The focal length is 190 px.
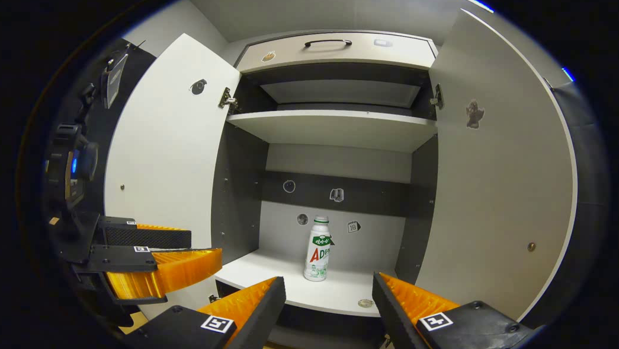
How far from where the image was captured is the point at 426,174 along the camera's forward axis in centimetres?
37.7

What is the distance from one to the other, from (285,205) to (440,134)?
507 millimetres

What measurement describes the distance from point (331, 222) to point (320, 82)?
0.481 meters

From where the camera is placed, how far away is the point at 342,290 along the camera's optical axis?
383 mm

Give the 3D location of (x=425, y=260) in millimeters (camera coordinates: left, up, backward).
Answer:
(-204, -169, -255)

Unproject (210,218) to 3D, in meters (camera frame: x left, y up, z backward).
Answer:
(0.240, -0.113, -0.397)

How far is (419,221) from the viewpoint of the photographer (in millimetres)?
384

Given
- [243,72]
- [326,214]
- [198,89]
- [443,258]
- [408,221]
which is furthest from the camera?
[326,214]

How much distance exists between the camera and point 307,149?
0.619 meters

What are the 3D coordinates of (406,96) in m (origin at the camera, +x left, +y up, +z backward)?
(-0.281, 0.275, -0.470)

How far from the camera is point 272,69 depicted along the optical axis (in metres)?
0.407

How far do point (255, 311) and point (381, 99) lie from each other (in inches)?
25.05

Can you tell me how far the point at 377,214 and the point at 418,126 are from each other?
32.8 cm

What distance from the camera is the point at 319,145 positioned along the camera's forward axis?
0.610 m

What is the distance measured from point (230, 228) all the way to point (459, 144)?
56.5 centimetres

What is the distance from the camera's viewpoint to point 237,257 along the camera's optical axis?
508 millimetres

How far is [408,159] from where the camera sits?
20.90 inches

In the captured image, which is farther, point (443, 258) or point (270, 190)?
point (270, 190)

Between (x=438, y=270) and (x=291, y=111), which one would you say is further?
(x=291, y=111)

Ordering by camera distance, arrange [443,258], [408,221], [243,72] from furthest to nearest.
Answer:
[408,221] > [243,72] > [443,258]

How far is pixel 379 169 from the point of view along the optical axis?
1.809 feet

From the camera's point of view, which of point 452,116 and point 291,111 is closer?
point 452,116

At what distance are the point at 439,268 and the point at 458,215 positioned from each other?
0.098 m
